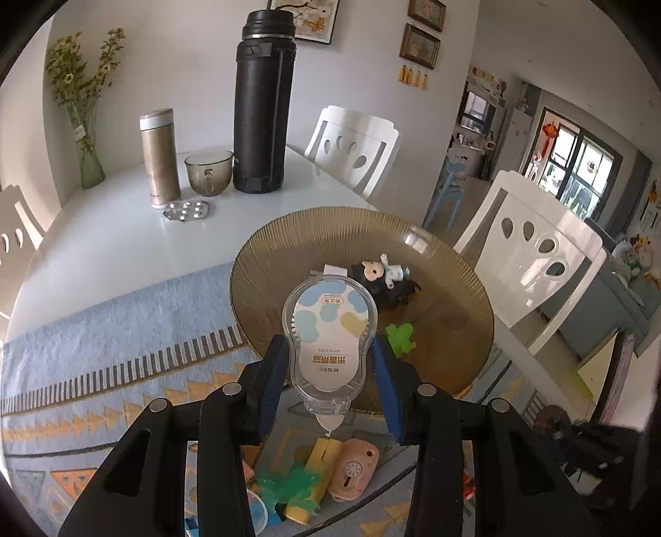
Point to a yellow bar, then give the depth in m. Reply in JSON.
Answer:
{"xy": [314, 463], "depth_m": 0.157}

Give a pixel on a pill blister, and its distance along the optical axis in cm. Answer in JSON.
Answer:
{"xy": [190, 210], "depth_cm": 41.3}

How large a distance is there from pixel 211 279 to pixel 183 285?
0.039 meters

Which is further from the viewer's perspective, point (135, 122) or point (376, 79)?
point (376, 79)

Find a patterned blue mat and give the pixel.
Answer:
(103, 364)

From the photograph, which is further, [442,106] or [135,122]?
[442,106]

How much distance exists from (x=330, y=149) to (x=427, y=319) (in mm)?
668

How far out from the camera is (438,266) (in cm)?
29.9

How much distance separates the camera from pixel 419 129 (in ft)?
3.753

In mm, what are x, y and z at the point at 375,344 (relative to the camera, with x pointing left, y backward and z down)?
(-22, -111, 31)

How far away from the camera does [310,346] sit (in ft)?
0.384

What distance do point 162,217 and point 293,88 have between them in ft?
2.286

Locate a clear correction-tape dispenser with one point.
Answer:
(329,331)

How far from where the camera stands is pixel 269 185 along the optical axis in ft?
1.588

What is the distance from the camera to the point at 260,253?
10.21 inches

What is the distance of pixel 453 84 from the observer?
1.012 m

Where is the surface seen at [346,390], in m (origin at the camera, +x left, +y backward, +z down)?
(-0.009, -0.109, 0.053)

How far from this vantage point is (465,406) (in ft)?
0.233

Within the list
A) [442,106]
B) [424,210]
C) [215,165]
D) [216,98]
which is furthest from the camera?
[424,210]

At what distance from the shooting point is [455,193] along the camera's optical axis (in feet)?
6.051

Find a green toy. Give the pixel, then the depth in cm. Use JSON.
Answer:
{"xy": [400, 337], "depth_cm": 22.9}

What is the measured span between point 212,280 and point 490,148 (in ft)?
16.676

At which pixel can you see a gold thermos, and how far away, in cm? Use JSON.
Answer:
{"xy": [159, 159], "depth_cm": 36.0}
